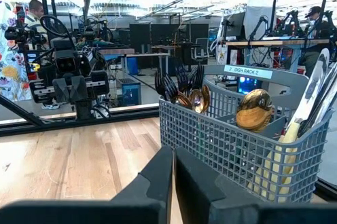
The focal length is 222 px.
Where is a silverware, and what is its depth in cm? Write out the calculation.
Location: (253, 109)
Edges: (248, 130), (262, 88)
Size in pixels = √((262 - 248)² + (130 - 88)²) = 44 px
Real size ≈ 5.9 cm
Depth = focal length × real size / size in pixels = 222 × 5.9 / 44 = 29.8 cm
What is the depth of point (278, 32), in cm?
306.5
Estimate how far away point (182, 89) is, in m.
0.464
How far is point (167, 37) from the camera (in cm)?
470.3
